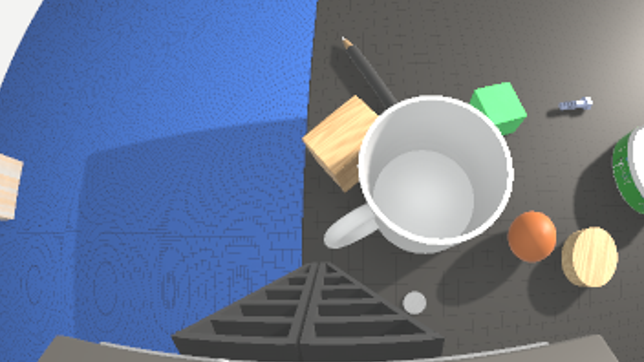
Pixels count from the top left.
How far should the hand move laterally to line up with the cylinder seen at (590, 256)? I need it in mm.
208 mm to the right
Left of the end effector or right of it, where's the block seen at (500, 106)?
right
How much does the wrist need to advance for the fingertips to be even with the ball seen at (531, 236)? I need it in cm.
8.5 cm
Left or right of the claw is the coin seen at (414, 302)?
right
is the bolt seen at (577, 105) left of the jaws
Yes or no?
no
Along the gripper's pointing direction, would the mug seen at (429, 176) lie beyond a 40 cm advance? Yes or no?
no
